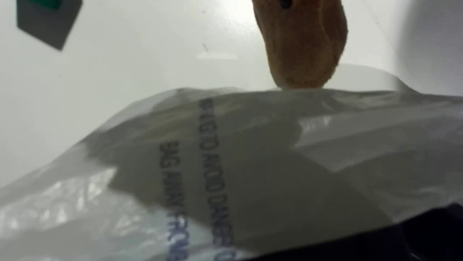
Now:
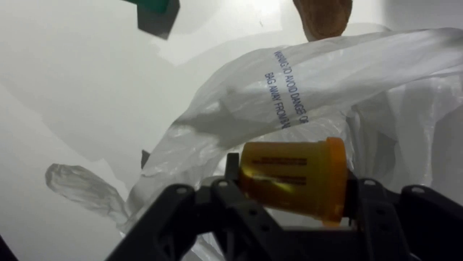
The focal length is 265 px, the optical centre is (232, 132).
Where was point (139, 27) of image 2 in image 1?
[19, 26]
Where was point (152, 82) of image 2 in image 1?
[38, 111]
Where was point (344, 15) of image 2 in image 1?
[332, 54]
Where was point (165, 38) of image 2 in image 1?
[59, 48]
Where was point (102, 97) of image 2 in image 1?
out of view
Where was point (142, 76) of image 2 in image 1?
[24, 100]
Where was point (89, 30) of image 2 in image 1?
out of view
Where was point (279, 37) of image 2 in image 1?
[231, 71]
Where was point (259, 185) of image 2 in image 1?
out of view
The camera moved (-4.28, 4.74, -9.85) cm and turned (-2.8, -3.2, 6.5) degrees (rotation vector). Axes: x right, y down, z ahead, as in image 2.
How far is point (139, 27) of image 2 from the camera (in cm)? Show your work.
Same point in image 1: (19, 26)
Lens distortion: small
Without the rotation = (19, 26) rotated by (2.8, 3.2, -6.5) degrees = (28, 39)
Disparity in x = 28 - 139 = -111 px
Pixels from centre = 28 - 232 = -204 px
Depth = (focal length · move right - pixels from centre · move ahead) / disparity = (265 · (-4.28) - (-204) · (-9.85)) / (-111) = (-1134.2 - 2009.4) / (-111) = -3143.6 / (-111) = 28.3 cm
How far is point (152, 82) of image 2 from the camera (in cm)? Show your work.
Same point in image 1: (38, 111)
Lens distortion: small
Without the rotation = (38, 111) rotated by (2.8, 3.2, -6.5) degrees = (58, 120)
Disparity in x = 58 - 152 = -94 px
Pixels from centre = 58 - 232 = -174 px
Depth = (focal length · move right - pixels from centre · move ahead) / disparity = (265 · (-4.28) - (-174) · (-9.85)) / (-94) = (-1134.2 - 1713.9) / (-94) = -2848.1 / (-94) = 30.3 cm
